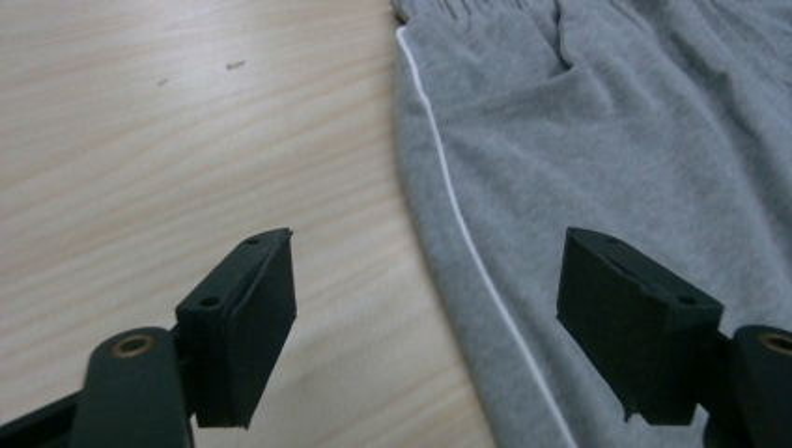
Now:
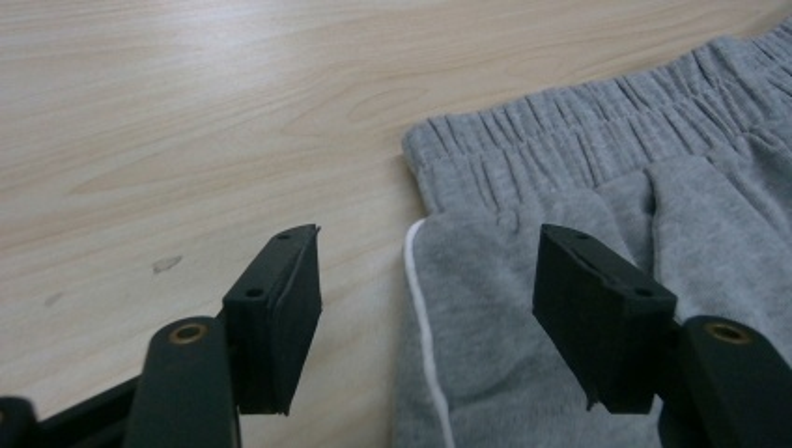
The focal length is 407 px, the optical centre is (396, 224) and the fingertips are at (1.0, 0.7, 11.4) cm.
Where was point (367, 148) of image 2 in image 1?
[364, 6]
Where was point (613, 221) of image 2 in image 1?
[535, 27]
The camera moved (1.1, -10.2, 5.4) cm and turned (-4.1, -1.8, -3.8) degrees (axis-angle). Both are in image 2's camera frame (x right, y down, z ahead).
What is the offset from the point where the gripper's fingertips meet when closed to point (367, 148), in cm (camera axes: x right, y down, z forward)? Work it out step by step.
Match in image 1: (364, 6)
Lens distortion: small
With the camera's turn undone = (364, 6) rotated by (4.1, 1.8, 3.8) degrees = (392, -34)
Disparity in y = -34 - 148 = -182 px
Pixels from centre = -34 - 224 = -258 px
Depth = (focal length · move down - pixels from centre · move ahead) / disparity = (407 · (-10.2) - (-258) · 5.4) / (-182) = (-4151.4 - (-1393.2)) / (-182) = -2758.2 / (-182) = 15.2 cm
Right of the camera = (x - centre x) · depth / focal length = (367 - 396) · 15.2 / 407 = -1.1 cm
Down from the camera = (y - centre y) · depth / focal length = (148 - 224) · 15.2 / 407 = -2.8 cm
Offset = (right, down, depth) - fingertips = (-1.1, -2.8, 15.2) - (1.0, 0.7, 11.4) = (-2.1, -3.5, 3.8) cm
Between the fingers? no
